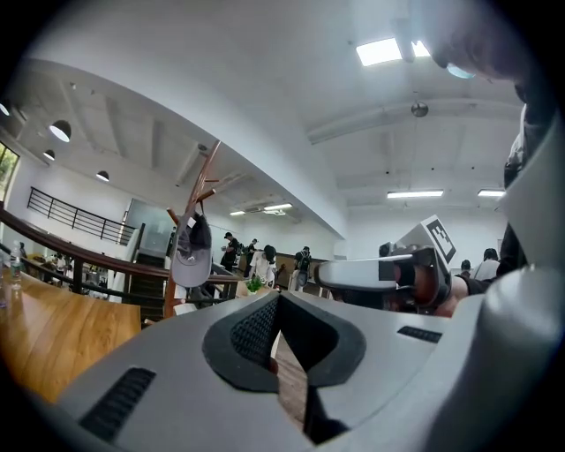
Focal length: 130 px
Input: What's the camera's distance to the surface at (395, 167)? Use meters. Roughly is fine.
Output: about 2.31 meters
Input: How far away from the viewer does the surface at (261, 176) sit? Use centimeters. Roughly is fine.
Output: about 152 centimeters
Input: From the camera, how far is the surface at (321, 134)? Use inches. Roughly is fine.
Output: about 82 inches
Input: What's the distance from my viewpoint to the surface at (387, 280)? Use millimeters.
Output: about 94 millimeters
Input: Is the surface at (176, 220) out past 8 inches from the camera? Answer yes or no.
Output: yes
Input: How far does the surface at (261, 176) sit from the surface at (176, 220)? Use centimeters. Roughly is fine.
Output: about 129 centimeters
